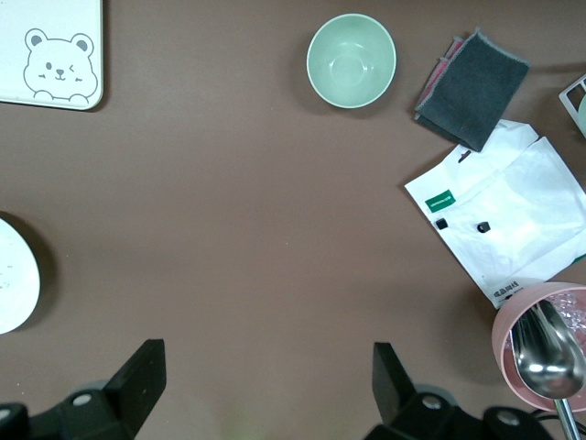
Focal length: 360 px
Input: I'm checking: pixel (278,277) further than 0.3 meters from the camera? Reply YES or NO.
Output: YES.
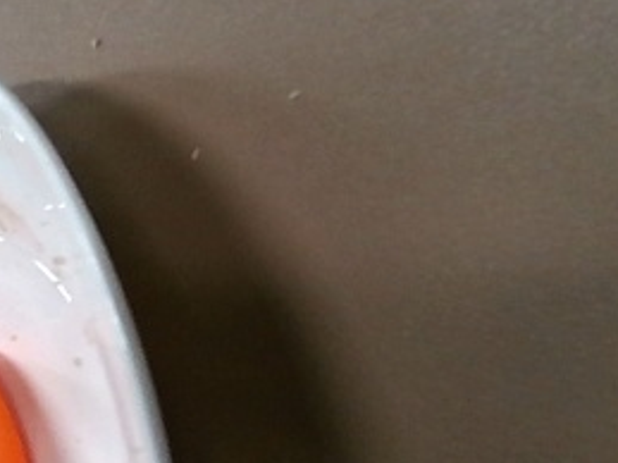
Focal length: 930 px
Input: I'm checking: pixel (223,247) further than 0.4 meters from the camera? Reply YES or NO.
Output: NO.
